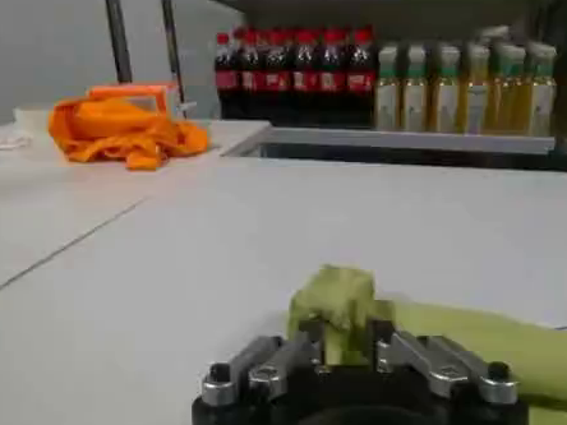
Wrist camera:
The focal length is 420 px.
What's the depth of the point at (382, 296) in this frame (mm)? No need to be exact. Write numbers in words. Two hundred eighty-nine millimetres
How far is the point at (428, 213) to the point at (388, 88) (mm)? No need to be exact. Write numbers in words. Seven hundred eight millimetres
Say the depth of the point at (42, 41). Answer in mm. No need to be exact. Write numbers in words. One thousand nine hundred fifty millimetres
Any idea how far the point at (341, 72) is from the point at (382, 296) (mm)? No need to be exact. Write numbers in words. Eight hundred eighty-five millimetres
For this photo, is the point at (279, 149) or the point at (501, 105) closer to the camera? The point at (501, 105)
